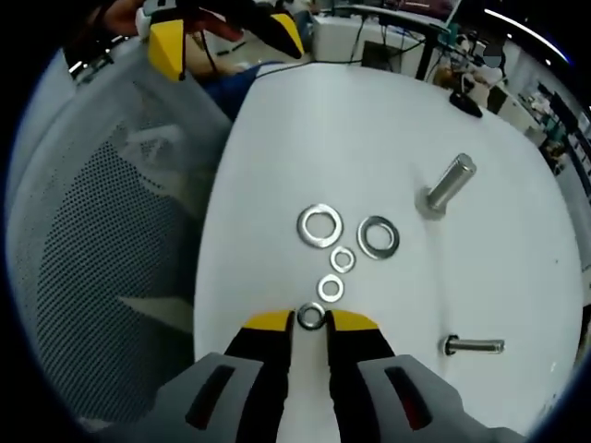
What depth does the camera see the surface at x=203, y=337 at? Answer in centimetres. Approximately 11.3 centimeters.
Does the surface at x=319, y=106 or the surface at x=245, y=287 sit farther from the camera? The more distant is the surface at x=319, y=106.
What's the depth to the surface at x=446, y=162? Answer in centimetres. The surface at x=446, y=162 sits about 18.7 centimeters away.
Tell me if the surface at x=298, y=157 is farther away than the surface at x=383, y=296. yes
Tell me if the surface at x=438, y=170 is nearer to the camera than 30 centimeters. yes
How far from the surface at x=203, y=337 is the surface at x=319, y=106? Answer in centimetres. Straight line: 28.4 centimeters.
